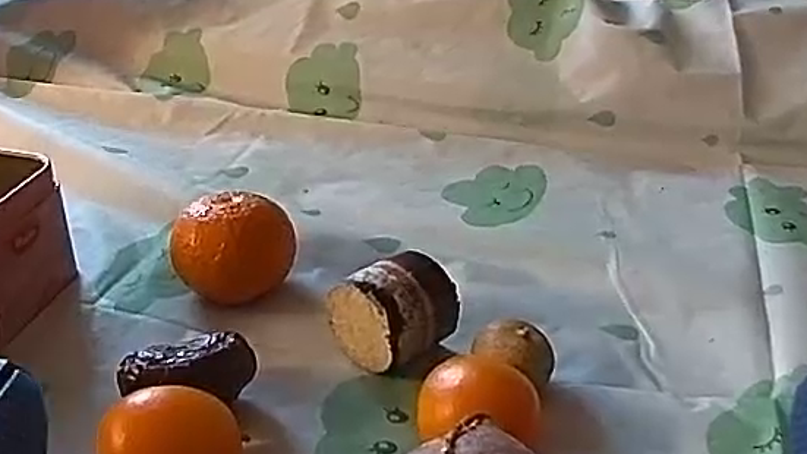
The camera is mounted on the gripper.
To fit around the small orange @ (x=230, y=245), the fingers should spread 4.3 cm.
